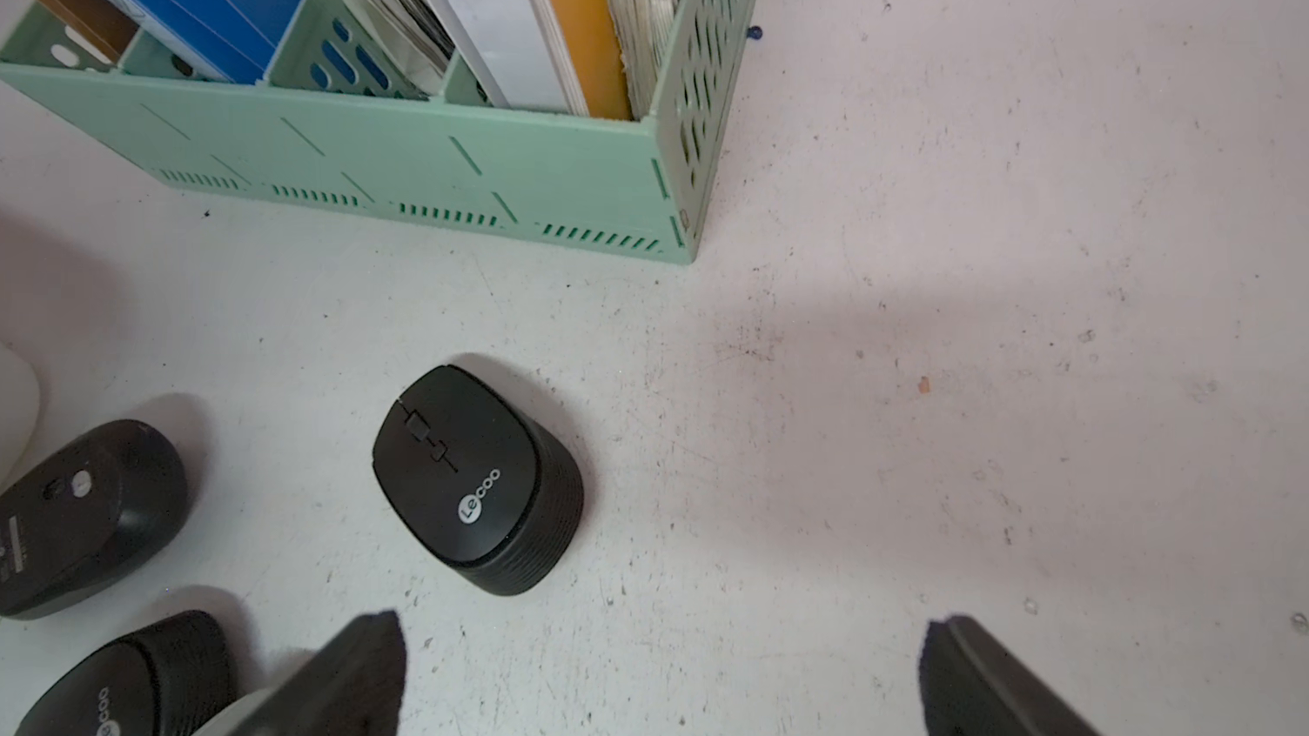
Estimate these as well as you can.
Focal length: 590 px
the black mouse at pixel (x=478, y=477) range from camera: 22 cm
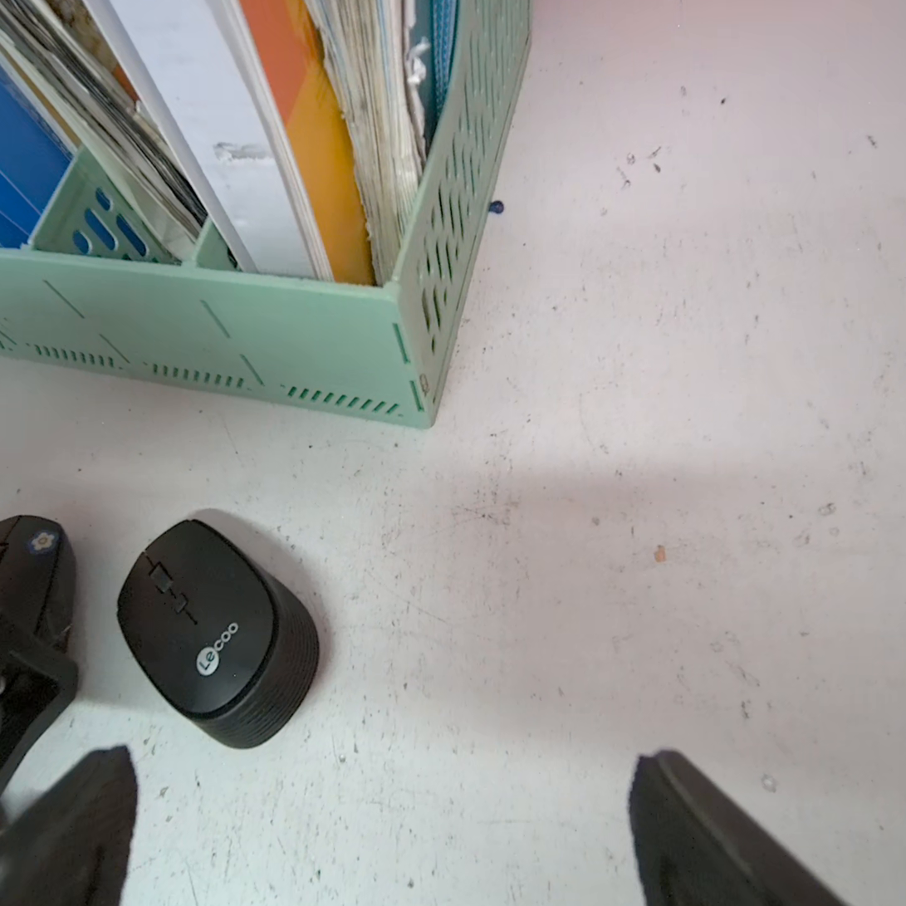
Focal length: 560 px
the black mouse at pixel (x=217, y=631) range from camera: 21 cm
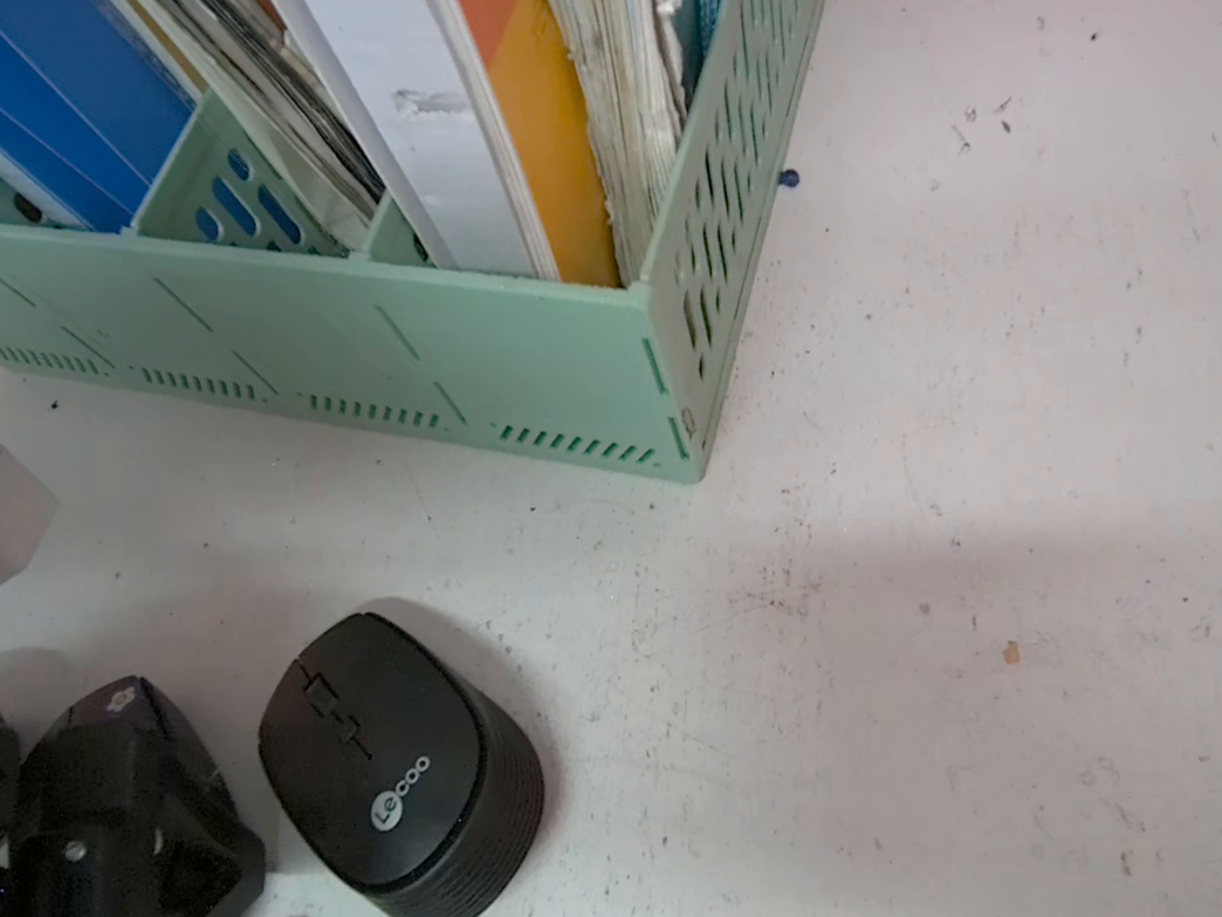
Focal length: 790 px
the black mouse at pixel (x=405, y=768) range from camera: 22 cm
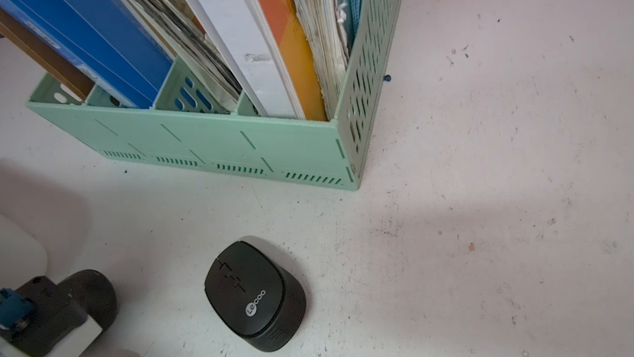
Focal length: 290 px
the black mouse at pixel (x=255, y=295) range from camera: 23 cm
